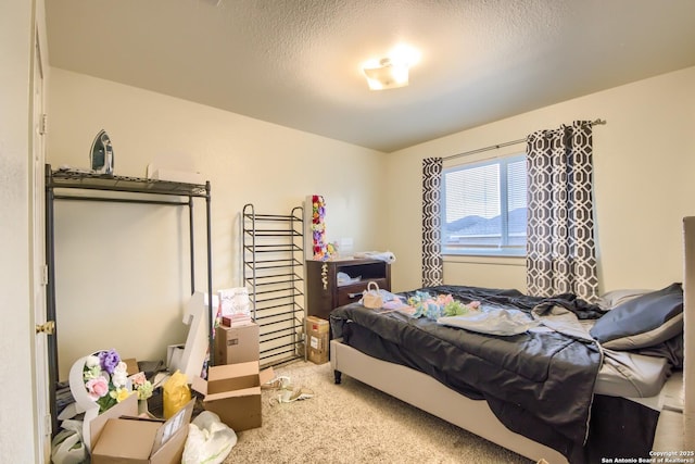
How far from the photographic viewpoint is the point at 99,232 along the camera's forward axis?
227 centimetres

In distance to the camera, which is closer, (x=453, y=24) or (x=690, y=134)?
(x=453, y=24)

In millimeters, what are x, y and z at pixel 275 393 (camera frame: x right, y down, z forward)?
(-582, 1303, 2486)

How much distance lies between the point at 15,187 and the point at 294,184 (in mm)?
2667

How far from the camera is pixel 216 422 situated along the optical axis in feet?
6.22

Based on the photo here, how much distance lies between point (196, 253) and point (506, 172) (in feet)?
10.5

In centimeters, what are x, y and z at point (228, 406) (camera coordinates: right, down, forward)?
(-76, 111, 197)

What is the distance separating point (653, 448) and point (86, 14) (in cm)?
331

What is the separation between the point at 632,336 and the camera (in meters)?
1.51

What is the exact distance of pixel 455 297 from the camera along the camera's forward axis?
2816 millimetres

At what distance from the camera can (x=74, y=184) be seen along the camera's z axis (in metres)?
2.07

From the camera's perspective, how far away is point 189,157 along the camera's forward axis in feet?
8.83

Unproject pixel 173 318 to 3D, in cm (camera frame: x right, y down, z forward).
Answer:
(-146, 73, 258)

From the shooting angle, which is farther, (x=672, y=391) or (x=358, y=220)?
(x=358, y=220)

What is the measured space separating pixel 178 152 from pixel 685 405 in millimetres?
3265

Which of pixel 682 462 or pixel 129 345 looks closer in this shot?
pixel 682 462

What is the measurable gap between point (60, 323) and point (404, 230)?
357 cm

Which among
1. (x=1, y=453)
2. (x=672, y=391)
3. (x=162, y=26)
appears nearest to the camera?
(x=1, y=453)

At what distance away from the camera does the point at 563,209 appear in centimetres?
279

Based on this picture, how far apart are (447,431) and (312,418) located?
0.89 metres

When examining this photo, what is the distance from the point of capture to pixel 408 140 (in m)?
3.98

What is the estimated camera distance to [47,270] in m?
1.72

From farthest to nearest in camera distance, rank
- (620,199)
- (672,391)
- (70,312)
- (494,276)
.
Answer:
(494,276), (620,199), (70,312), (672,391)
